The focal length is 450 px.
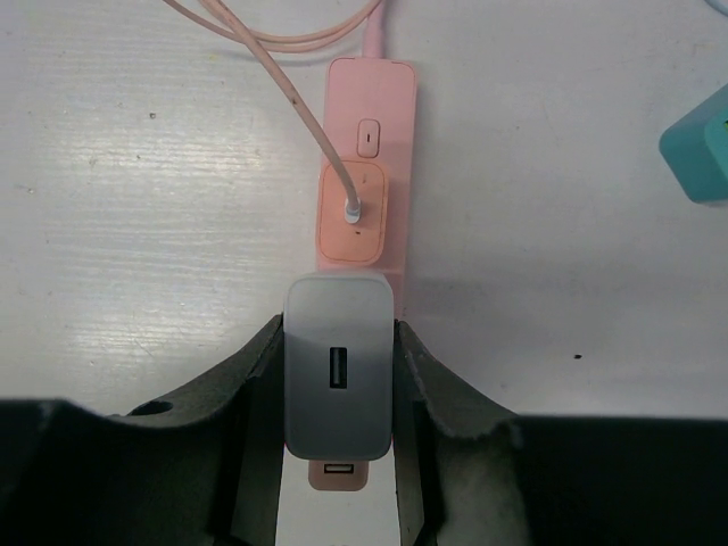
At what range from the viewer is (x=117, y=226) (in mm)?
237

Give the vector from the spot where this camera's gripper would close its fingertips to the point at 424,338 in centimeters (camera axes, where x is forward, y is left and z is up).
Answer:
(10.8, -4.2, -1.8)

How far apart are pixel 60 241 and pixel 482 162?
0.233 meters

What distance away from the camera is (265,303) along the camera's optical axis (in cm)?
24.8

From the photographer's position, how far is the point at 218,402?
7.9cm

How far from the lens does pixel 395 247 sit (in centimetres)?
22.2

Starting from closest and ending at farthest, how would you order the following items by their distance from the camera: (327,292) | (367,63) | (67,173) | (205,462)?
1. (205,462)
2. (327,292)
3. (367,63)
4. (67,173)

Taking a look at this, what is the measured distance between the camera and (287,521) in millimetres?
264

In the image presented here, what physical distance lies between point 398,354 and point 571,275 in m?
0.183

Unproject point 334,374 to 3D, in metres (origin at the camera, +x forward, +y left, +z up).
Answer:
(0.127, 0.008, -0.028)

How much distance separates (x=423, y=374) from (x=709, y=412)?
0.915 ft

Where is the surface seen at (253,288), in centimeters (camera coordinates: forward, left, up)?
(24.6, 6.0, -0.7)

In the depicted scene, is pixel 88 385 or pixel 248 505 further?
pixel 88 385

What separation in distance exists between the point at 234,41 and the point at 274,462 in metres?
0.212

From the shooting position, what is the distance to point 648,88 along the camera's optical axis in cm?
24.9

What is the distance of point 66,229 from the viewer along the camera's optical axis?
0.773 feet

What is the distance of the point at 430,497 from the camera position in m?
0.066

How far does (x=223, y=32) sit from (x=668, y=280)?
11.31 inches

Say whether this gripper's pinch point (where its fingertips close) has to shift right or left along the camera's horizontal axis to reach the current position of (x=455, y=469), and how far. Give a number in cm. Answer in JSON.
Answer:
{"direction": "right", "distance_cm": 1.7}

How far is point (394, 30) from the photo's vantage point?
0.773 feet

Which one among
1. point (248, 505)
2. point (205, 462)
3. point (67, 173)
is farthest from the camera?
point (67, 173)

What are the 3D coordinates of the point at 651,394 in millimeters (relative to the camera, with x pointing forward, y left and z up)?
(271, -178, -73)

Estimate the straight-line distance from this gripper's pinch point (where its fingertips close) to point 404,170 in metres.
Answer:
0.101

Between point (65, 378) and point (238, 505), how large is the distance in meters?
0.221

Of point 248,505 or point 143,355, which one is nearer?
point 248,505

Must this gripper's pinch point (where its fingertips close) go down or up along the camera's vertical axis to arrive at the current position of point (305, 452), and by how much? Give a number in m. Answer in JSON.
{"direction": "down", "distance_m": 0.033}

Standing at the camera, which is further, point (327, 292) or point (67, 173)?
point (67, 173)
